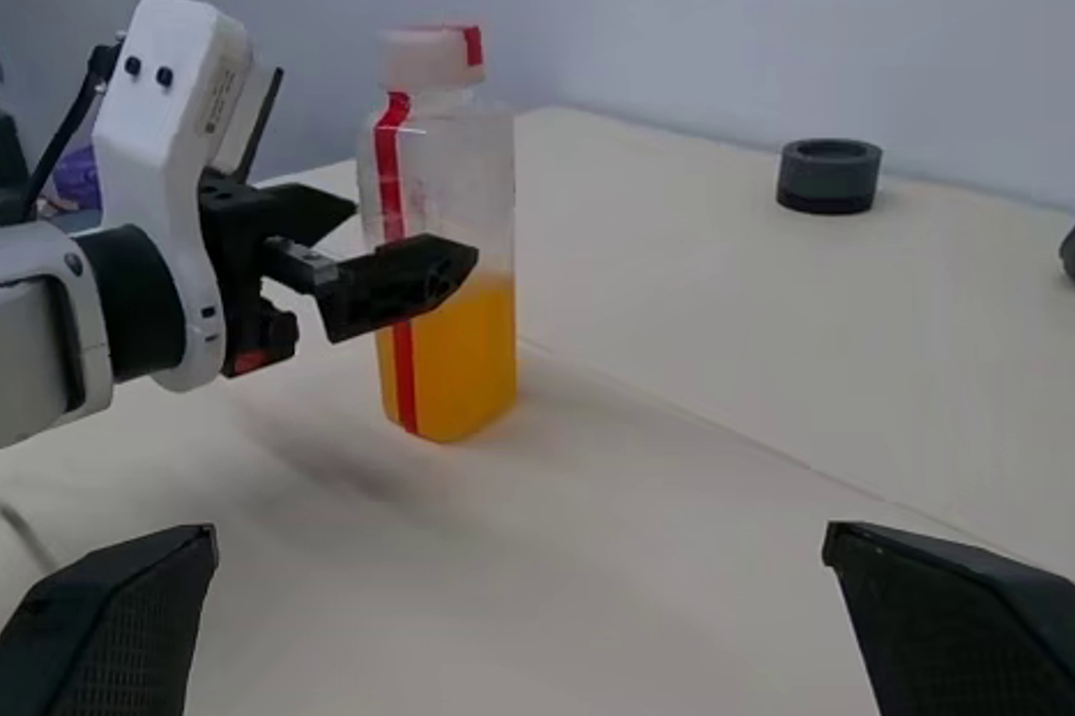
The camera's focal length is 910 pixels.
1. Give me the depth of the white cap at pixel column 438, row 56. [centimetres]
The depth is 32.3 centimetres.
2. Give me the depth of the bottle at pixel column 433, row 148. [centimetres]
Somewhere near 32.4 centimetres.
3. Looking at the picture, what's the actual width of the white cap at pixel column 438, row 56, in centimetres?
Maybe 2.2 centimetres.
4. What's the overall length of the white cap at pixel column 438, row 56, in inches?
1.5 inches.
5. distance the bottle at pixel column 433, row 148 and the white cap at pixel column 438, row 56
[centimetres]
I'd say 3.3 centimetres.
